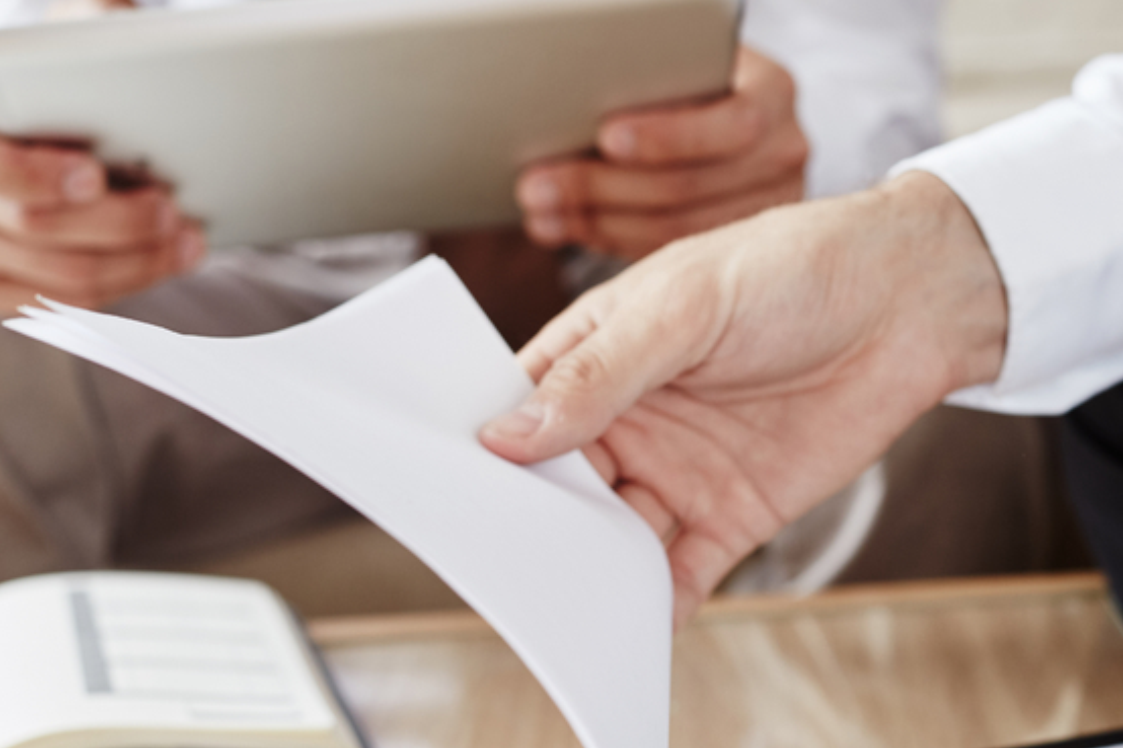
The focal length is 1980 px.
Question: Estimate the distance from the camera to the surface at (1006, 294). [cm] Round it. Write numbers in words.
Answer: fifty-nine centimetres

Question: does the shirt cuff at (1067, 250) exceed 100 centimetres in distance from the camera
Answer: no

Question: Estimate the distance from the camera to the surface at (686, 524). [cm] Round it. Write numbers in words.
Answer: fifty-six centimetres

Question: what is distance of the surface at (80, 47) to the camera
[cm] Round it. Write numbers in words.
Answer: sixty-one centimetres

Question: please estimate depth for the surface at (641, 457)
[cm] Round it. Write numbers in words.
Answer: fifty-five centimetres

